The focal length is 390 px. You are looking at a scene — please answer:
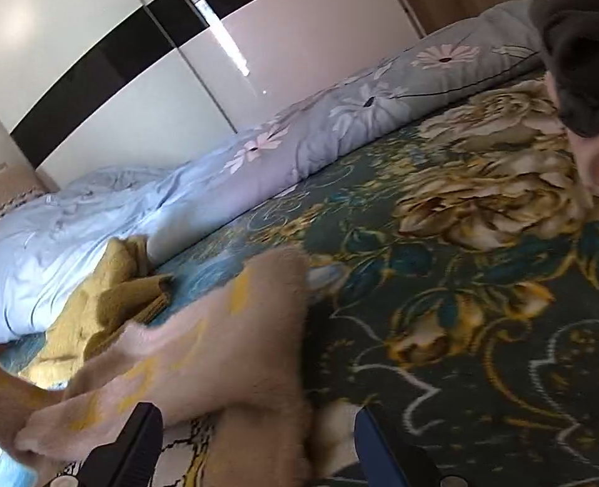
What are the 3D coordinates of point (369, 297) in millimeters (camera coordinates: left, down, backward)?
(-53, 39, -284)

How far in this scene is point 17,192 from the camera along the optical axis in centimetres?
151.1

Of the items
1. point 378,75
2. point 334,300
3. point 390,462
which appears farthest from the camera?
point 378,75

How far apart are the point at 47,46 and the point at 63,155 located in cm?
64.1

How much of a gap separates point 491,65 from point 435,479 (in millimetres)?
680

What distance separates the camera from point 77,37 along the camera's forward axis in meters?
1.531

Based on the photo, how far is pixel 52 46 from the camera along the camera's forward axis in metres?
1.534

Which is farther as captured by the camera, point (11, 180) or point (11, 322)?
point (11, 180)

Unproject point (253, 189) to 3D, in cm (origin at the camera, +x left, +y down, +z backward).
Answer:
(7.7, -9.5, -65.9)

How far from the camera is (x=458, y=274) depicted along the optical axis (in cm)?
25.3

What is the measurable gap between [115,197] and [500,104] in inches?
40.84

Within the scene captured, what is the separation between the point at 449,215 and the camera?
0.323 meters

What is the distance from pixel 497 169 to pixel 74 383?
0.511 m

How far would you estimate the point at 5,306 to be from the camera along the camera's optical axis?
831mm

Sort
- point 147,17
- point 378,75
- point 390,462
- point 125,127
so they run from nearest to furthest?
point 390,462 < point 378,75 < point 147,17 < point 125,127

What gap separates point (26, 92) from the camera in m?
1.626

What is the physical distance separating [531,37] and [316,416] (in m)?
0.722

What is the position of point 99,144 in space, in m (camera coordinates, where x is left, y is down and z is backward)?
(1.021, -0.557, -1.785)

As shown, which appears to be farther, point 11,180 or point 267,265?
point 11,180

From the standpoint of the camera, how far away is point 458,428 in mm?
156

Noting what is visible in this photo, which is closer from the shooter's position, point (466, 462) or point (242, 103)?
point (466, 462)

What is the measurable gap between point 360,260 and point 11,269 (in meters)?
0.985

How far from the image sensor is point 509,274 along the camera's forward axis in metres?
0.224
